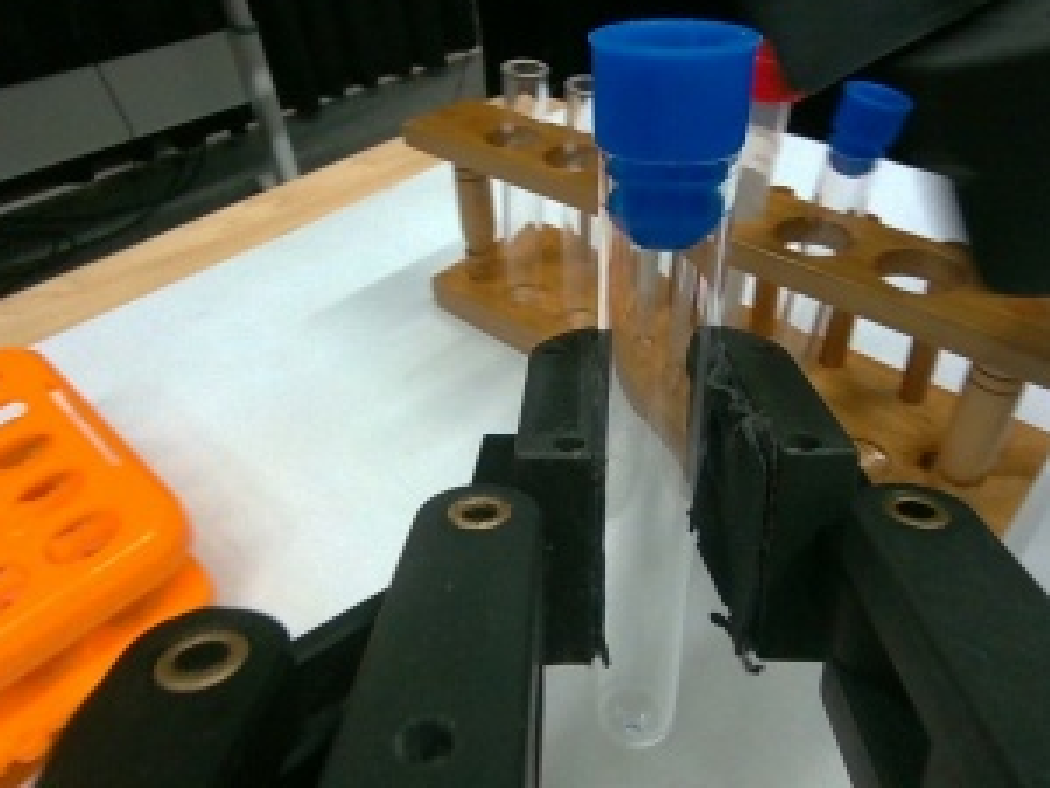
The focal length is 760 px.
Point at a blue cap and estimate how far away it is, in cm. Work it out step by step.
Pixel: (873, 113)
Opposite edges: (838, 115), (891, 142)
Apparent span = √((891 - 838)² + (142 - 115)²) = 59 px
Real span ≈ 1.5 cm
Depth = focal length × real span / apparent span = 760 × 1.5 / 59 = 19.3 cm
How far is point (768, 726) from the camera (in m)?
0.194
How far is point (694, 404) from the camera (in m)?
0.079
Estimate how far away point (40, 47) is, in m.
1.618
